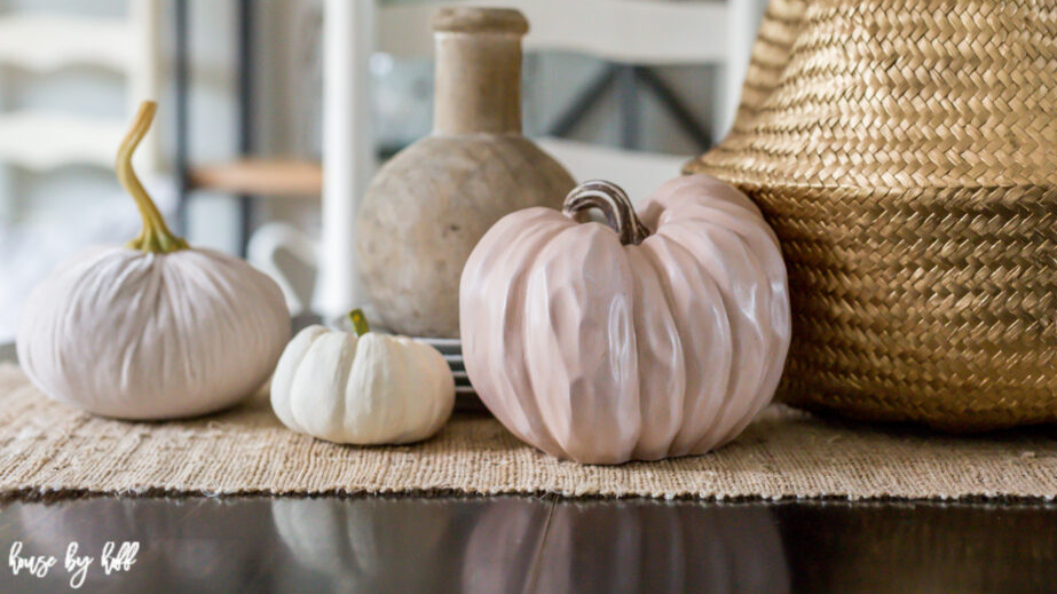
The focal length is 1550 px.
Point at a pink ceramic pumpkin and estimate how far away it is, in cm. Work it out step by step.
Location: (626, 321)
Edge pixels: (465, 347), (788, 298)
Size in the image = sqrt((788 - 465)**2 + (347 - 298)**2) = 327 px
Actual size ~ 16.1 cm
Depth = focal length * actual size / size in the image = 1550 * 16.1 / 327 = 76.3 cm
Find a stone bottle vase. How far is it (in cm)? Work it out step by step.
Location: (454, 176)
Edge pixels: (397, 332), (513, 10)
Size in the image = sqrt((513 - 397)**2 + (332 - 10)**2) = 342 px
Actual size ~ 19.2 cm
Depth = focal length * actual size / size in the image = 1550 * 19.2 / 342 = 87.0 cm
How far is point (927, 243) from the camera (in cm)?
78.9
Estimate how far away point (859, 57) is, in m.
0.821
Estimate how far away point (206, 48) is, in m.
2.818
